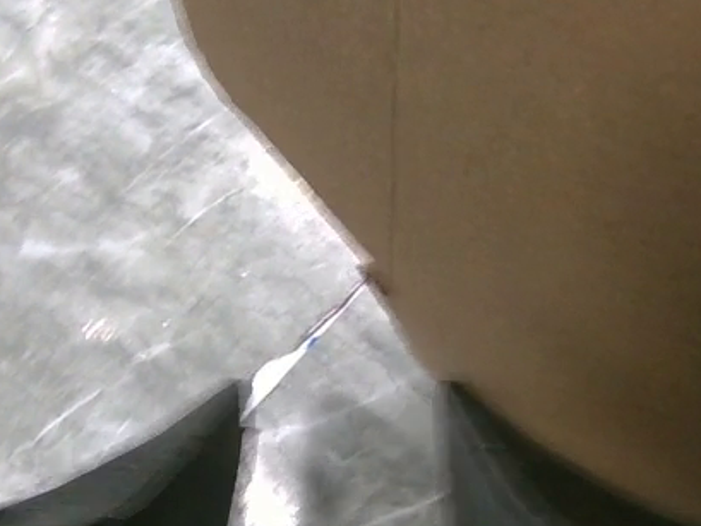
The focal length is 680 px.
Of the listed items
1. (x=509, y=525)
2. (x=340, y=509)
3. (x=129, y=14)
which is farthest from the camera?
(x=129, y=14)

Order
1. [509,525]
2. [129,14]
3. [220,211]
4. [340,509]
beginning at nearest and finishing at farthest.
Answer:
[509,525], [340,509], [220,211], [129,14]

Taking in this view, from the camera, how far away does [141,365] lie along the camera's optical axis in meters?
0.188

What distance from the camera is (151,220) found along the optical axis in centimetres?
20.1

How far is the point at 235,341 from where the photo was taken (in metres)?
0.186

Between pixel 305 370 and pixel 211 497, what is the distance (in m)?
0.067

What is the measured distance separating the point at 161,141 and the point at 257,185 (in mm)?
35

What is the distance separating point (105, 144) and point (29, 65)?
0.139 ft

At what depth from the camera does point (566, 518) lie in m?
0.073

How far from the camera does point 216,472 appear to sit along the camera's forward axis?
11.9cm

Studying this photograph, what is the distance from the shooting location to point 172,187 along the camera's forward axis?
0.203m

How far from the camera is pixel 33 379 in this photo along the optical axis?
0.193m

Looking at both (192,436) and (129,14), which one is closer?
(192,436)

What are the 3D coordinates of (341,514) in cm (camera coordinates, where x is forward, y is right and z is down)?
(16.7, -0.2, 6.4)

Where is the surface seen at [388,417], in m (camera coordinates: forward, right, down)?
(0.172, 0.010, 0.040)

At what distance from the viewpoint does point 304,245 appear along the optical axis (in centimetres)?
19.1

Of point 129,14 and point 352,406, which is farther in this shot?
point 129,14

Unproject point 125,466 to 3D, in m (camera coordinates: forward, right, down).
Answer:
(0.094, -0.032, 0.029)

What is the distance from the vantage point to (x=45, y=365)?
0.194 m

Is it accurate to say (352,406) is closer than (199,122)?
Yes

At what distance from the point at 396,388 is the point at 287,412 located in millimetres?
30

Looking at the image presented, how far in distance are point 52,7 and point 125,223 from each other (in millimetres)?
85

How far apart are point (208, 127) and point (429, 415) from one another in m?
0.108
